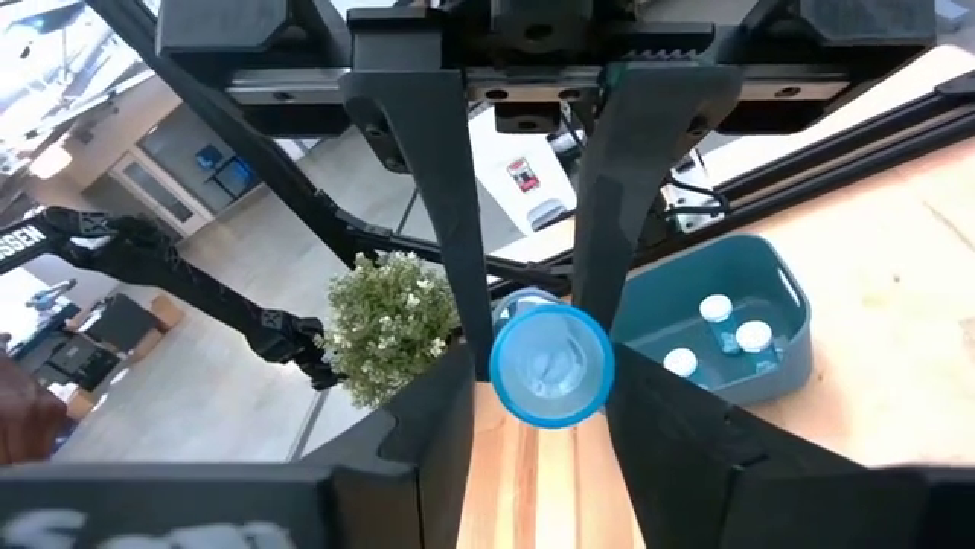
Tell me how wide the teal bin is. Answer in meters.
0.164m or so.
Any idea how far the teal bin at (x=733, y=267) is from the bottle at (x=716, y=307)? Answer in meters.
I get 0.068m.
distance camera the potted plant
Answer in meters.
It's about 0.548m away.
